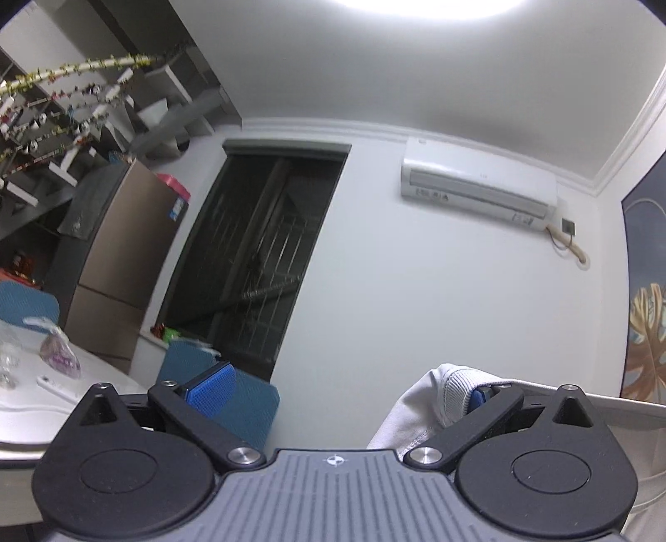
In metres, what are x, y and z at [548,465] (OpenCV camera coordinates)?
(0.046, 0.038, 0.047)

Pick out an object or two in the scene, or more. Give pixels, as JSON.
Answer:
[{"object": "white ribbed-hem cotton garment", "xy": [421, 412]}]

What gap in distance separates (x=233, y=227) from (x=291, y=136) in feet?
2.214

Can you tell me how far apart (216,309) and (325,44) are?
1.501m

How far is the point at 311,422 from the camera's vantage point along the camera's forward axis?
1.321 m

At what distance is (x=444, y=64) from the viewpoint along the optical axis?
105.5cm

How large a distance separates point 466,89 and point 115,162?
1.968 metres

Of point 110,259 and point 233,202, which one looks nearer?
point 110,259

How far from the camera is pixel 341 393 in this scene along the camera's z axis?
133.5cm

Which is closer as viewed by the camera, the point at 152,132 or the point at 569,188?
the point at 569,188

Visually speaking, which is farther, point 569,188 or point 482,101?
point 569,188

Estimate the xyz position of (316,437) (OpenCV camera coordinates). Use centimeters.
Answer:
(-9.1, 66.8, 129.5)

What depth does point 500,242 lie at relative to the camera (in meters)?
1.376

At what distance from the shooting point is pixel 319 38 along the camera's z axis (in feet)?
3.508

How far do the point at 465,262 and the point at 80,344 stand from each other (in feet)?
6.623

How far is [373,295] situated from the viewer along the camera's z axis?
142.7 cm

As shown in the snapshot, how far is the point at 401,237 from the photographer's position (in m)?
1.476

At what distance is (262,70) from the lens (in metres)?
1.322
